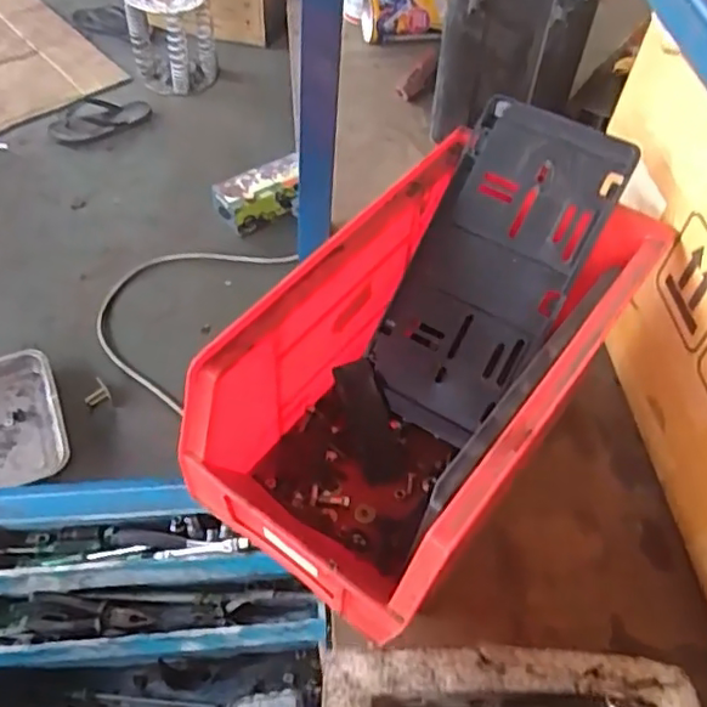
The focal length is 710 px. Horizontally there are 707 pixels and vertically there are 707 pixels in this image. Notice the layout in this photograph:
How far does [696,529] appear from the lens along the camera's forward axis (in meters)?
0.56

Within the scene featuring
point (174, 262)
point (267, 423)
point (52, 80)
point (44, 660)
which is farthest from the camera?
point (52, 80)

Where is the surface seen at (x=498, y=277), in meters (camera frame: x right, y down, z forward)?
(0.124, -0.065, 0.603)

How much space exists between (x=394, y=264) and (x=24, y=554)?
725 millimetres

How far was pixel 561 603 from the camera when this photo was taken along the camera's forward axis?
0.57 meters

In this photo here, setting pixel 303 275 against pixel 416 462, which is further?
pixel 416 462

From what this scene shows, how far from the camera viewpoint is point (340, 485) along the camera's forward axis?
60.0 centimetres

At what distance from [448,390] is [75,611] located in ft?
2.23

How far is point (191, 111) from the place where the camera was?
1740mm

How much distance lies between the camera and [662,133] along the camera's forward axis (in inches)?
22.75

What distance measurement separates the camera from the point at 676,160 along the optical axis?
1.841 feet

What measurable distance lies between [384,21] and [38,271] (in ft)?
2.86

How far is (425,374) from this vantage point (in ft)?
2.02

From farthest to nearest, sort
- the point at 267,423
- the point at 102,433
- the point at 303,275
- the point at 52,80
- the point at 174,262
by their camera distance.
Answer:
the point at 52,80, the point at 174,262, the point at 102,433, the point at 267,423, the point at 303,275

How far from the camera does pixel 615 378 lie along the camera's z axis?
0.69m

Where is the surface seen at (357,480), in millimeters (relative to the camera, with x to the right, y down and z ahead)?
(4, 108, 604)

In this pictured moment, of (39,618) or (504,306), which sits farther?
(39,618)

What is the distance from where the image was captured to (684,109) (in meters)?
0.55

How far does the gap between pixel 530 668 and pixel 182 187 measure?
137.8cm

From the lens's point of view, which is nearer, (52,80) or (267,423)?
(267,423)

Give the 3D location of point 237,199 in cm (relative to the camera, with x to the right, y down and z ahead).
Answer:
(-24.6, -32.5, 149.8)

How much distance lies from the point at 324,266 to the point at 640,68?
1.044 ft

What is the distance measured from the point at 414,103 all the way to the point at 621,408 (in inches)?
19.43
